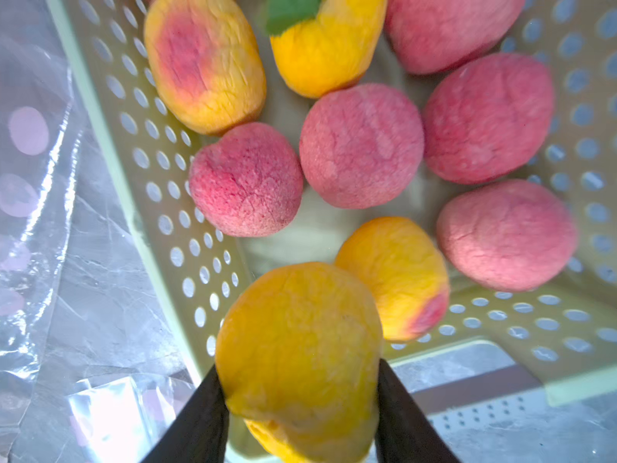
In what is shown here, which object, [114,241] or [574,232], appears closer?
[574,232]

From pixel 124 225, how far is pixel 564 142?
0.911ft

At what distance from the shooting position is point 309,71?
12.8cm

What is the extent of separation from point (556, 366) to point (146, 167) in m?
0.203

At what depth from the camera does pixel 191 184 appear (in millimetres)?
127

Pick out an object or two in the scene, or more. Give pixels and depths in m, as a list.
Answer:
- pale green perforated plastic basket (164, 192): 0.125 m
- wrinkly yellow-orange peach (300, 332): 0.076 m

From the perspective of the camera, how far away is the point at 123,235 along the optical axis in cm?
19.3

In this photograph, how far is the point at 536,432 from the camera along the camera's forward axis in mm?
215

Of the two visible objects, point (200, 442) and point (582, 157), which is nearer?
point (200, 442)

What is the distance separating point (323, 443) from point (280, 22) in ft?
0.458

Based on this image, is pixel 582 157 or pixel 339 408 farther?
pixel 582 157

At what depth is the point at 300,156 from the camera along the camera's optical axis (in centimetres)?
13.7

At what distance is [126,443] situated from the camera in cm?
22.1

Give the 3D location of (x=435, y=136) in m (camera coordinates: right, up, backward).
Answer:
(0.068, 0.048, -0.141)

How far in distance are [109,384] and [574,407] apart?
1.219 ft

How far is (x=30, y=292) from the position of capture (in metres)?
0.200

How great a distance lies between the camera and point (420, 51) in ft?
0.436

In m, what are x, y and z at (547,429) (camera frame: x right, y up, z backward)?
(0.189, -0.146, -0.214)
